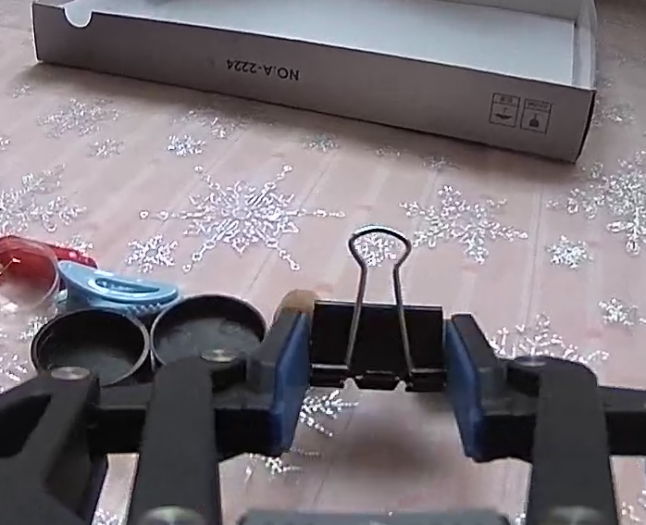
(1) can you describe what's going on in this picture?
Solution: a gripper with blue pads is holding a black binder clip over a pinkish surface with shiny snowflakes on it. off to the left there are two round black containers, a light blue plastic item and something red and clear. a shallow pale cardboard box sits at the back.
(2) between the point at [381, 467] and the point at [369, 164] which is further from camera
Solution: The farther one is the point at [369, 164].
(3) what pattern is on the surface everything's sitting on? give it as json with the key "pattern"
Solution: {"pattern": "snowflakes"}
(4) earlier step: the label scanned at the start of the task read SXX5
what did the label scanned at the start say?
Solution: it read SXX5
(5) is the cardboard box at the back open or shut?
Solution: it's open at the top.
